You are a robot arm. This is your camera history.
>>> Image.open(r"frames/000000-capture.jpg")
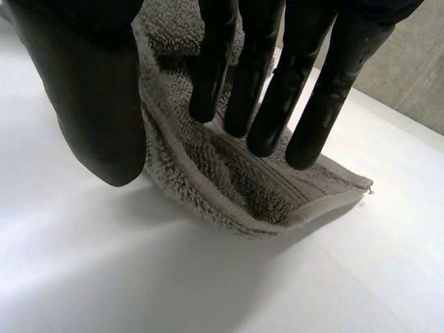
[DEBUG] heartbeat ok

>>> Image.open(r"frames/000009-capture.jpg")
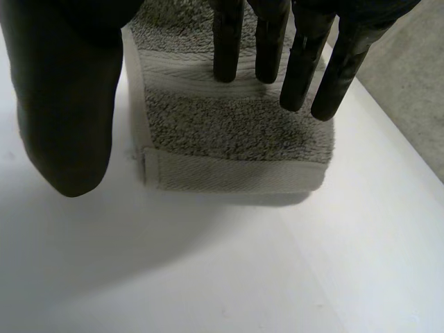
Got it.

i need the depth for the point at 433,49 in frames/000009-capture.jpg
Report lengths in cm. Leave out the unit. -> 52.6
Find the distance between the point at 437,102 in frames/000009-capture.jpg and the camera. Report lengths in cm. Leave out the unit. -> 52.9
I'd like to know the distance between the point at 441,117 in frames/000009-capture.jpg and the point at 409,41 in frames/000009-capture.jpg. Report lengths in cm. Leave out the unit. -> 16.8
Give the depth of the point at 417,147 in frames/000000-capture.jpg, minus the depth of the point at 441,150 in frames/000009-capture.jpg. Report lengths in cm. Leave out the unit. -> -9.2
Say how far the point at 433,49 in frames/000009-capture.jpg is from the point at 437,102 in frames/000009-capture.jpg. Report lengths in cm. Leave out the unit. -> 10.2
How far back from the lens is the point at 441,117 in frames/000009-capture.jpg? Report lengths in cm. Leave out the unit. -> 52.7
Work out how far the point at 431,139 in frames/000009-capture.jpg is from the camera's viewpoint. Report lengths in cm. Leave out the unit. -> 54.2
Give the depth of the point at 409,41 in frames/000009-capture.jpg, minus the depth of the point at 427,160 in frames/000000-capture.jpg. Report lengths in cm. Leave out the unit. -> 13.7
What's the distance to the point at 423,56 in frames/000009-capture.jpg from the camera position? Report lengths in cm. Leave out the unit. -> 53.7
